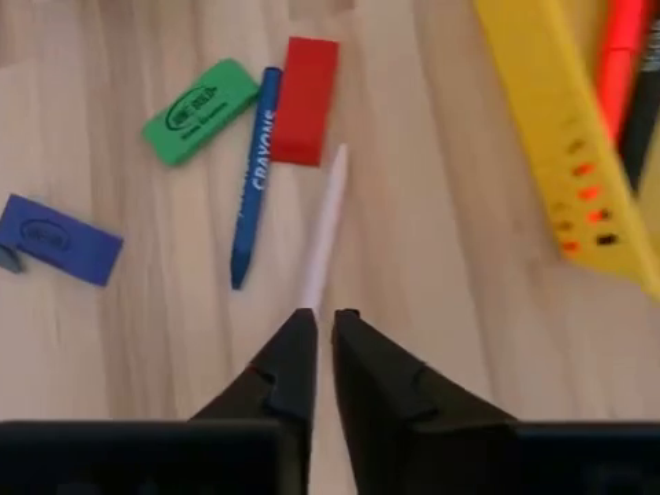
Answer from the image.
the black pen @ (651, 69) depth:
168 mm
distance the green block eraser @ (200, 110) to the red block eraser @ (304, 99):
43 mm
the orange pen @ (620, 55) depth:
170 mm
